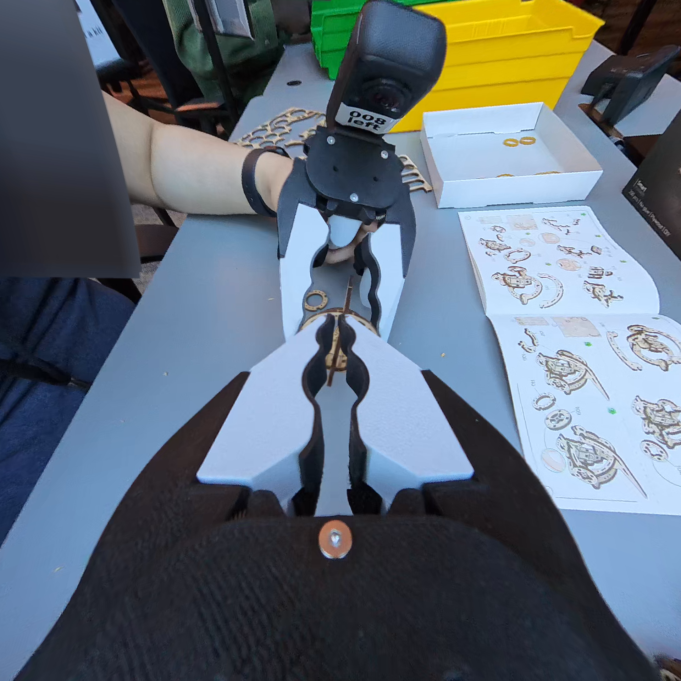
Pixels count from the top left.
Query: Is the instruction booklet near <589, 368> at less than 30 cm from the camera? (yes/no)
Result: Yes.
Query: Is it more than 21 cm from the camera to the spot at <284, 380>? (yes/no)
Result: No.
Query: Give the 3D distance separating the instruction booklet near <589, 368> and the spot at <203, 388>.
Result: 30.6 cm.
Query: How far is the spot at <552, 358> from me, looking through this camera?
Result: 22.1 cm.
